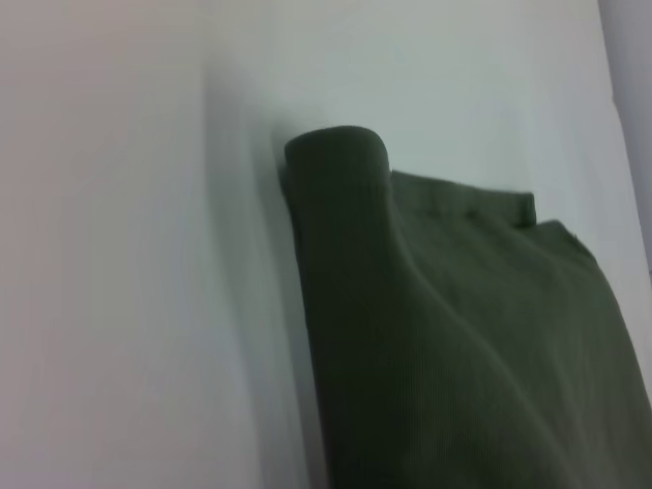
Operator: How far does the camera sit from the surface at 503,112? No need to be exact.
Robot: Approximately 0.40 meters
Operator: How far does the camera sit from the surface at 337,59? No need to be exact.
Robot: Approximately 0.24 meters
Operator: How far does the camera sit from the surface at 121,84? No need to be exact.
Robot: Approximately 0.16 meters
Operator: How far does the camera sit from the surface at 123,356? No need to be exact.
Robot: Approximately 0.14 meters
Operator: How far does the camera sit from the surface at 83,204? No need to be exact.
Robot: Approximately 0.14 meters
Operator: How far does the camera sit from the surface at 552,75? No need to be exact.
Robot: Approximately 0.52 meters
